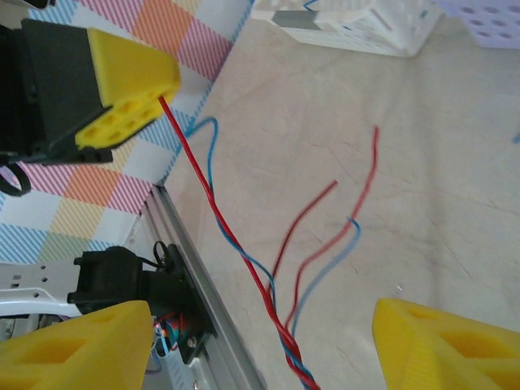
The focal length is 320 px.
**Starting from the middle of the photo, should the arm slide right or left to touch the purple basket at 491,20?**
Right

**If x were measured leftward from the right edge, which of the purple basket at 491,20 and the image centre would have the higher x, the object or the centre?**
The centre

